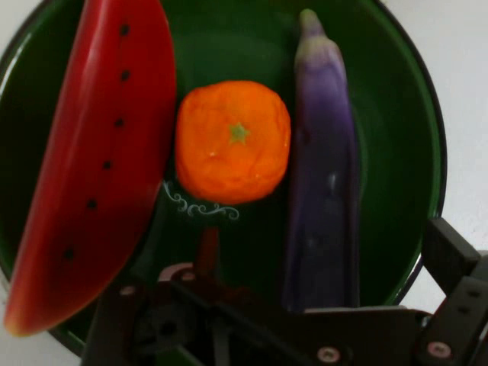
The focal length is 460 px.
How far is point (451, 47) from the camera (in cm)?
25.7
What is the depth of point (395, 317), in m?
0.112
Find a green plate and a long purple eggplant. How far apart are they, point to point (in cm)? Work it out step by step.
Green plate: at (226, 38), depth ≈ 24.7 cm
Long purple eggplant: at (322, 243), depth ≈ 19.7 cm
Gap in the image plane ≈ 11.2 cm
Depth gap = 24.7 − 19.7 = 5.0 cm
Distance = √(gap in the image plane² + depth gap²) = √(11.2² + 5.0²) = 12.3 cm
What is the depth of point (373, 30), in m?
0.225
